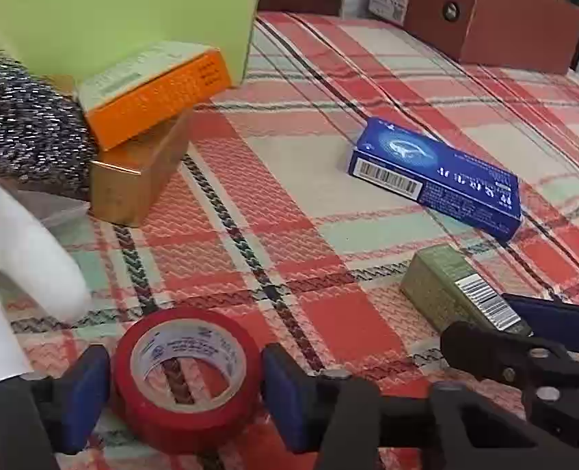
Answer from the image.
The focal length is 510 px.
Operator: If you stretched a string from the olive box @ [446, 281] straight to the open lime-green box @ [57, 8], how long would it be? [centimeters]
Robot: 24.3 cm.
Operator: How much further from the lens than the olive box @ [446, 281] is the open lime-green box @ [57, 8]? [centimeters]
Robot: 3.9 cm.
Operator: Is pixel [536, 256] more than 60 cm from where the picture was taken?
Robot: Nope.
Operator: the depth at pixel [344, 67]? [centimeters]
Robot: 43.1 cm.
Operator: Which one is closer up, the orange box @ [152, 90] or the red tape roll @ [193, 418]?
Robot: The red tape roll.
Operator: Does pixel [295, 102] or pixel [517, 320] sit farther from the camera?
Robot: Pixel [295, 102].
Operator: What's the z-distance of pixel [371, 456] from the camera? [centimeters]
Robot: 7.4 cm.
